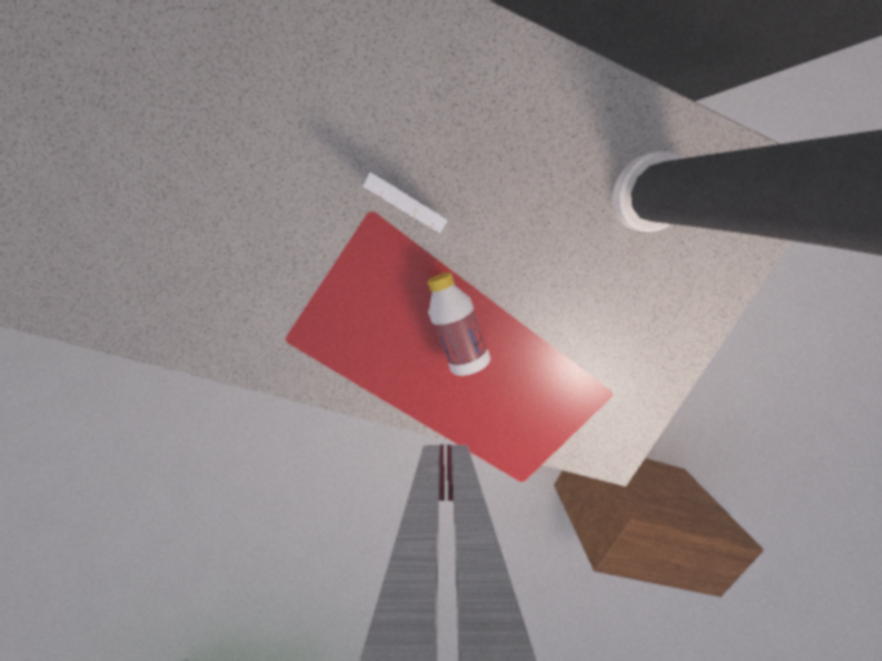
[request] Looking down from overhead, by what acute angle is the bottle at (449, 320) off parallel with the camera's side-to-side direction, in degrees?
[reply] 70
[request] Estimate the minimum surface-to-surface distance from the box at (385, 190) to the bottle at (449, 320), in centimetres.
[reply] 5.2
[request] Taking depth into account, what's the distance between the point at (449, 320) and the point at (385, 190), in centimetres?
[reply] 16.0
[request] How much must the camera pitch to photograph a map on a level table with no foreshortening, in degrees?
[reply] 21
